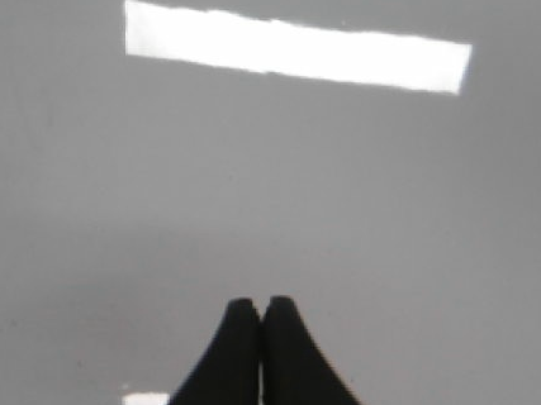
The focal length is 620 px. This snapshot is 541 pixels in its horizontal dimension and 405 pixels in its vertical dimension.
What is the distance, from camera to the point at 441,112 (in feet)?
0.691

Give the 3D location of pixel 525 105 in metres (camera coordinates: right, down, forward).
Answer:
(0.088, -0.033, 0.214)

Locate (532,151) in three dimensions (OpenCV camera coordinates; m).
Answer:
(0.088, -0.017, 0.211)

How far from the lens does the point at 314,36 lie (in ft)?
0.697

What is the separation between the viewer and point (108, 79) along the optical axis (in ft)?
0.663

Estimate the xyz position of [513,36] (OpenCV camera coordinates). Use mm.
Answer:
(86, -59, 220)

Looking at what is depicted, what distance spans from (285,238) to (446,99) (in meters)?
0.074

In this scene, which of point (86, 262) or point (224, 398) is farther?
point (86, 262)

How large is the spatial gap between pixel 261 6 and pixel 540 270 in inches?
5.00

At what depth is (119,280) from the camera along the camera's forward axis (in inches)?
7.42

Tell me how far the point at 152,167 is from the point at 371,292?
0.079m

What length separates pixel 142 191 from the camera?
0.639 ft

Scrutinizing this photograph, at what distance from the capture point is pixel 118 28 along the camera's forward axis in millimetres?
206

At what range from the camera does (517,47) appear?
219 millimetres

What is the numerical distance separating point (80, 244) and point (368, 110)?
0.103 metres

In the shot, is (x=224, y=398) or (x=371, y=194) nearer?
(x=224, y=398)

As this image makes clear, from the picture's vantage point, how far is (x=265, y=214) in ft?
0.647

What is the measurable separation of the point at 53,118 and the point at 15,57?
2.5 cm

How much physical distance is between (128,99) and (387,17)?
3.71 inches

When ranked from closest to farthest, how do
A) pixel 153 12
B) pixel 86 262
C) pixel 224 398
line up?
pixel 224 398
pixel 86 262
pixel 153 12

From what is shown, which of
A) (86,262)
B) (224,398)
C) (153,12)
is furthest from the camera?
(153,12)

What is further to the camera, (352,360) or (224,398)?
(352,360)

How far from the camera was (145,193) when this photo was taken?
19.5 centimetres
